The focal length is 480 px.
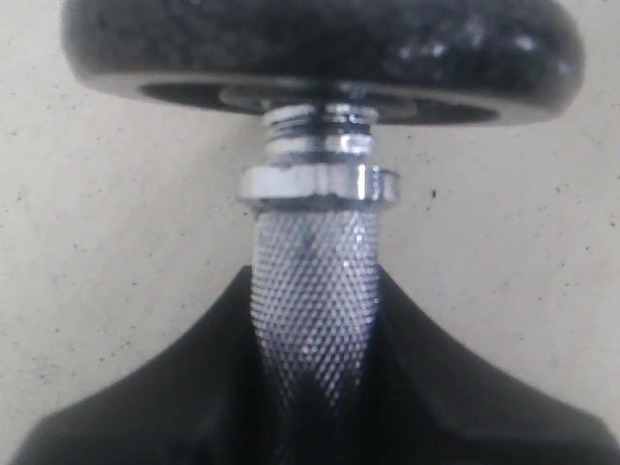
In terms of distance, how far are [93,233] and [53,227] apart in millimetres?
12

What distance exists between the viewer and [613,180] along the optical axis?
0.14 meters

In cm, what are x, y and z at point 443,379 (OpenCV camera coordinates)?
(1.9, 2.4, 6.8)

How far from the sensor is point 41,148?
5.71 inches

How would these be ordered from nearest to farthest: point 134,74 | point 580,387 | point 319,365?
1. point 134,74
2. point 319,365
3. point 580,387

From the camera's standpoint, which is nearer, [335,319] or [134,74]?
[134,74]

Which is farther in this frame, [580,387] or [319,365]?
[580,387]

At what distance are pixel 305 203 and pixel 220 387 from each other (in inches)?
1.32

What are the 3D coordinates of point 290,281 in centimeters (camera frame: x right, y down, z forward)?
(-0.3, 1.3, 8.6)

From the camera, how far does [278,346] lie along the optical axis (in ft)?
0.28

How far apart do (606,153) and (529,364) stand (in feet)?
0.22

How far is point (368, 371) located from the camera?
0.287ft

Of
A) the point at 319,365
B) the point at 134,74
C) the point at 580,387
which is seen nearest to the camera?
the point at 134,74

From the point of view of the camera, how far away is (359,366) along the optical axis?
87mm

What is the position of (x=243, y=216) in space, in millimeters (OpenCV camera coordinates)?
(-19, 2, 144)

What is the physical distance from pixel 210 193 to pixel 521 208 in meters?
0.09

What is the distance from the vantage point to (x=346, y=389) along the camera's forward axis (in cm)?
8.5

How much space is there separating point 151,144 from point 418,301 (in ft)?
0.30

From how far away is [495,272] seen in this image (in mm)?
141

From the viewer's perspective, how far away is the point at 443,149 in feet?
0.47

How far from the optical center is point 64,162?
0.475 ft
